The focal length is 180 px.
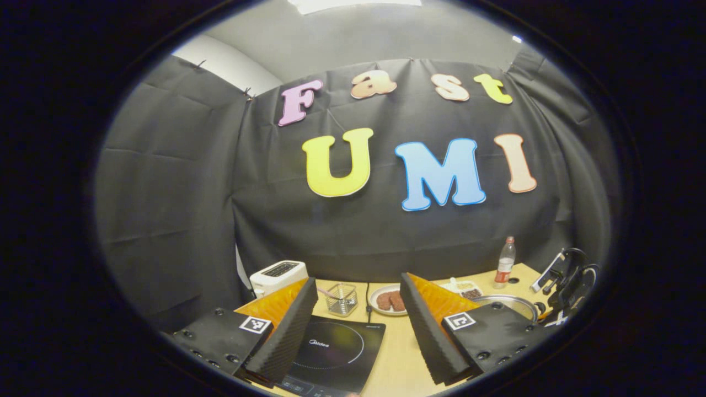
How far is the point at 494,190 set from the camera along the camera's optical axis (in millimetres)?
596

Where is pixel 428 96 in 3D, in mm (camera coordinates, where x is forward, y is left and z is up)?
(699, -387, 621)

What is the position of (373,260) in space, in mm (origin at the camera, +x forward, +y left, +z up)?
(730, -86, -291)

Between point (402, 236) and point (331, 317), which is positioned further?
point (402, 236)

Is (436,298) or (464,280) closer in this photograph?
(436,298)

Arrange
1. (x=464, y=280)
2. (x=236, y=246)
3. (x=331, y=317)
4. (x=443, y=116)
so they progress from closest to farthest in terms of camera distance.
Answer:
(x=331, y=317) → (x=464, y=280) → (x=443, y=116) → (x=236, y=246)

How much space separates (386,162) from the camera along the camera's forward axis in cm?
74.0

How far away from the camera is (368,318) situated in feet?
1.536

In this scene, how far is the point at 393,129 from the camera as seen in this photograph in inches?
29.12

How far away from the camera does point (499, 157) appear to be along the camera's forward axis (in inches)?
23.26

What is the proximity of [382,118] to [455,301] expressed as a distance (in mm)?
857

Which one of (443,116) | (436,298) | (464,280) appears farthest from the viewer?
(443,116)

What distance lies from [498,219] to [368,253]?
61.9 cm

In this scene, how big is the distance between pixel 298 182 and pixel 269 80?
216.5 cm

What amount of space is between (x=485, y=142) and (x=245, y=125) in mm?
1468

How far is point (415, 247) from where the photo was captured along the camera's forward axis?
0.685 meters

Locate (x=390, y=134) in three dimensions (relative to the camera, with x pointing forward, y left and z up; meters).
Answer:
(0.741, -0.170, 0.349)

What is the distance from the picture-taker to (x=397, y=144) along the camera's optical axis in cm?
73.2

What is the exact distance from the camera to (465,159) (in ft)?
2.116

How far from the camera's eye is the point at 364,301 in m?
0.580

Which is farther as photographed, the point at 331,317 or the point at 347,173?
the point at 347,173

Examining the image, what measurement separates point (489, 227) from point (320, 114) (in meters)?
1.045

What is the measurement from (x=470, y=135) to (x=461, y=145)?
0.088 meters
